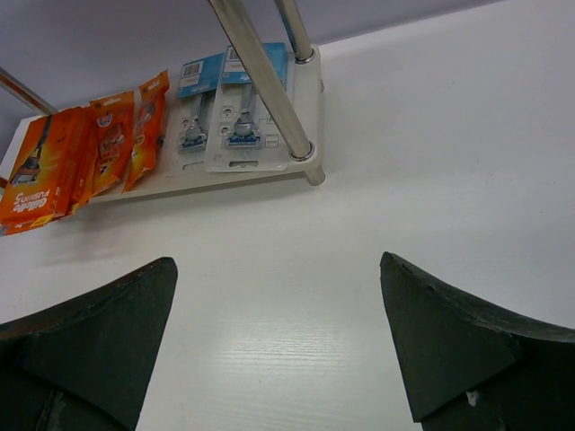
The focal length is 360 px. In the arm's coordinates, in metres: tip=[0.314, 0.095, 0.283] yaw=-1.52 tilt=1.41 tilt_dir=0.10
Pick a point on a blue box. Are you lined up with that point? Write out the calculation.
Blue box: pixel (200, 74)
Spot straight below the gripper: (370, 356)
Gap right in the picture: about -0.176 m
Gap up in the picture: about 0.373 m
Picture right, in the arm's axes = (cos(yaw), sin(yaw)) = (cos(-1.52), sin(-1.52)) = (0.051, -0.999)
Picture up, in the arm's axes = (-sin(yaw), cos(yaw)) = (0.999, 0.051)
Move = gap right * picture right + gap up * picture up = -0.176 * (0.051, -0.999) + 0.373 * (0.999, 0.051) = (0.364, 0.195) m
Target = tip + move = (0.314, 0.095) + (0.364, 0.195) = (0.678, 0.290) m
Length of the move = sqrt(0.364^2 + 0.195^2) = 0.413 m
Lined up (within 0.02 m)? 0.413 >= 0.02, so no
